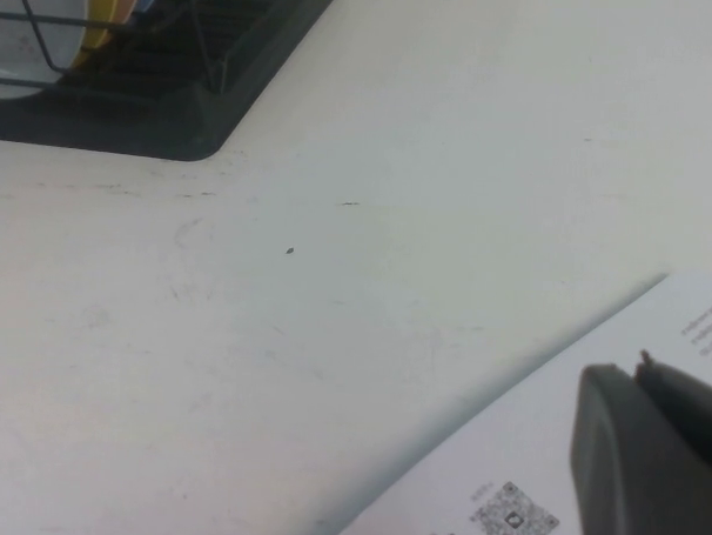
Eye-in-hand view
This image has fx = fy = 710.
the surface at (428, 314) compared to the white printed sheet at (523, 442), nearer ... white printed sheet at (523, 442)
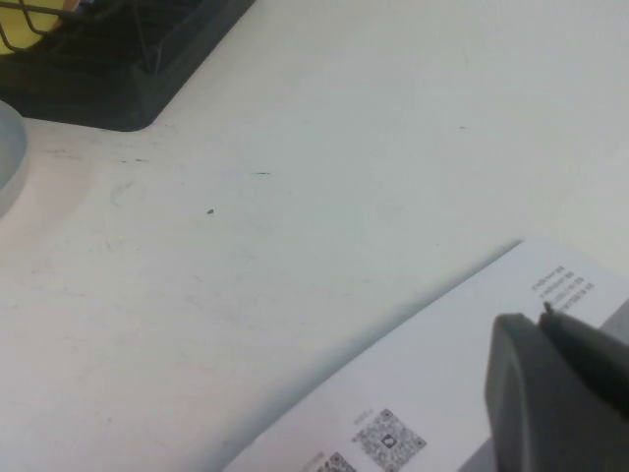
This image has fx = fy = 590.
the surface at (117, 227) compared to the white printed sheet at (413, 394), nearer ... white printed sheet at (413, 394)
